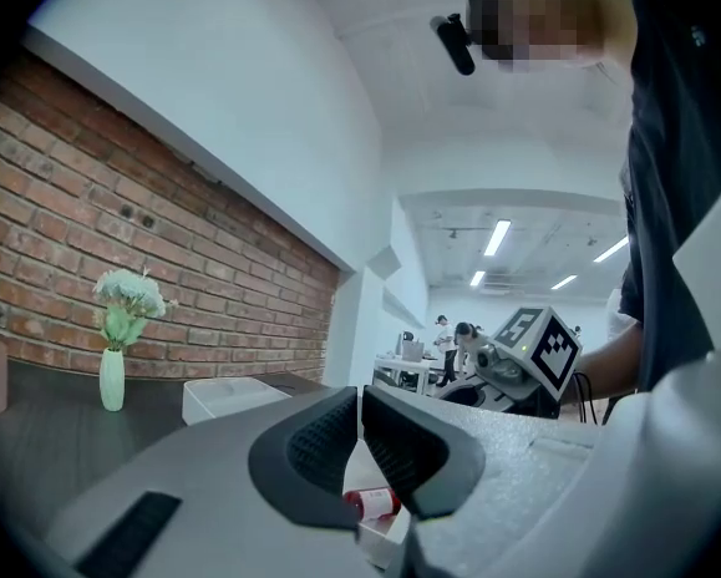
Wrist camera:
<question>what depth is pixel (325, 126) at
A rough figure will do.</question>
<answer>about 0.86 meters</answer>
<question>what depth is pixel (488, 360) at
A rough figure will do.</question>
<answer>about 0.18 meters</answer>
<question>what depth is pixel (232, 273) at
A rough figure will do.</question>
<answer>about 0.64 meters</answer>
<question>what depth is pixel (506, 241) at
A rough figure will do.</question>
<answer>about 3.20 meters</answer>
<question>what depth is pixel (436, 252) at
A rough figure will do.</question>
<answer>about 4.14 meters</answer>
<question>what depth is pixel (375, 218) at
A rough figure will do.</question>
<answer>about 1.34 meters</answer>
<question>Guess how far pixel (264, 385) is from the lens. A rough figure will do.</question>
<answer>about 0.44 meters</answer>
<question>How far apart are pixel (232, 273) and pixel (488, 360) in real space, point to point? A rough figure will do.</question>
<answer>about 0.79 meters</answer>
